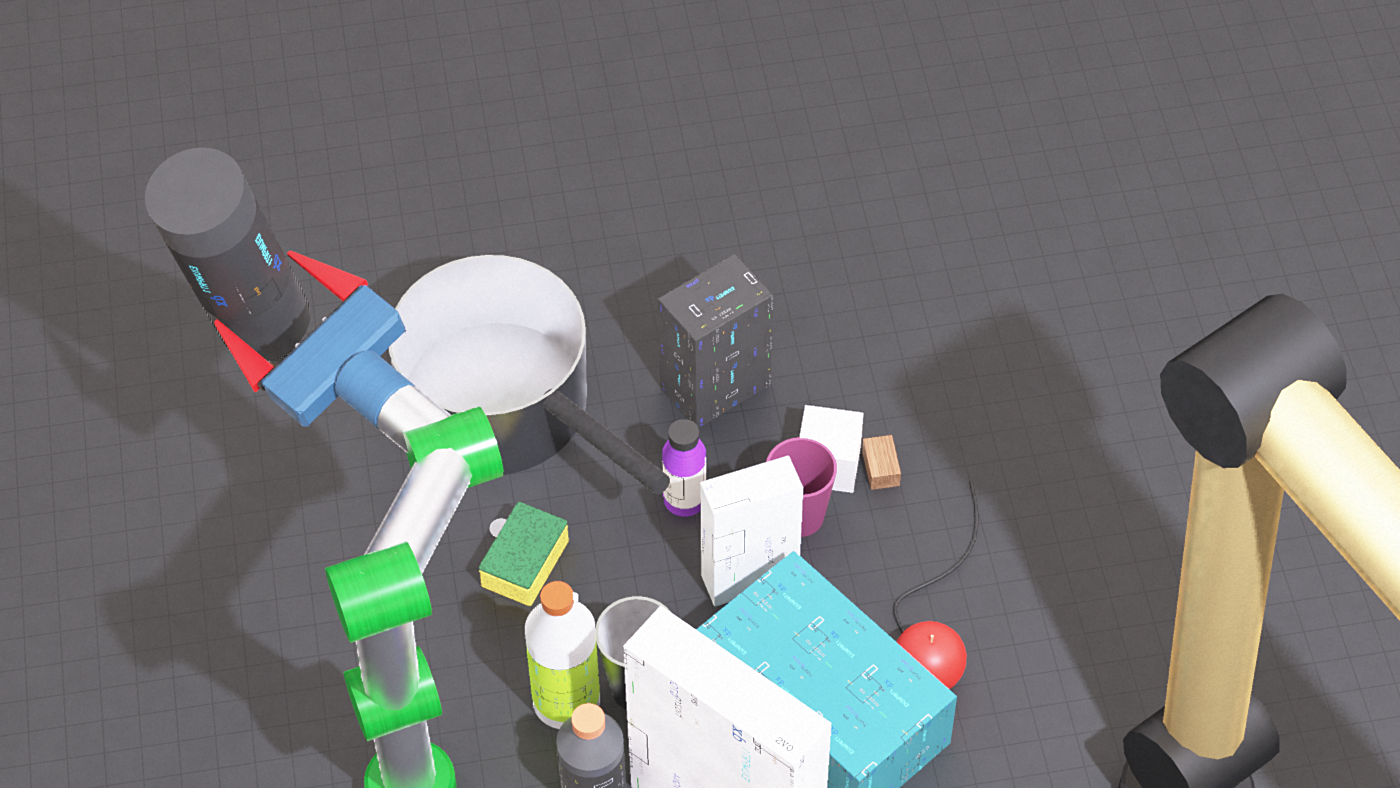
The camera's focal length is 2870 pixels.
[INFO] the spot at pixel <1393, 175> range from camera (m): 3.16
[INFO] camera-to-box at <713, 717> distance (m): 2.50
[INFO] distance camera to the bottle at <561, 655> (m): 2.66
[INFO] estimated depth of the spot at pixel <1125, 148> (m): 3.19
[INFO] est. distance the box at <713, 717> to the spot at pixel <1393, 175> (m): 1.13
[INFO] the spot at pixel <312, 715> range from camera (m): 2.79
